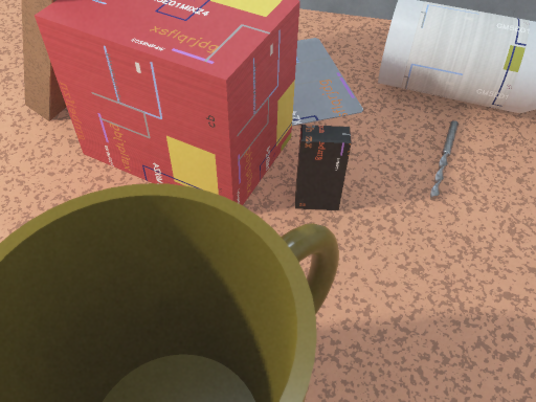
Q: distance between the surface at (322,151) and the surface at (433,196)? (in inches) roughly 3.0 in
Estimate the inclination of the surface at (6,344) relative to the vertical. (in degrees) roughly 3 degrees
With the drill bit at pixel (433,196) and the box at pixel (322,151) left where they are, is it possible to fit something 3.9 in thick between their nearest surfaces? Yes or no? no
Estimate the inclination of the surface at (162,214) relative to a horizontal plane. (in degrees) roughly 89 degrees
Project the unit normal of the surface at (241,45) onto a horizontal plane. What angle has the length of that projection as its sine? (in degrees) roughly 0 degrees
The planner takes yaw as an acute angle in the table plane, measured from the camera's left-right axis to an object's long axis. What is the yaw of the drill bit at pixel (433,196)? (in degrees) roughly 67 degrees
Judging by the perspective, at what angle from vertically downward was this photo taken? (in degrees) roughly 40 degrees
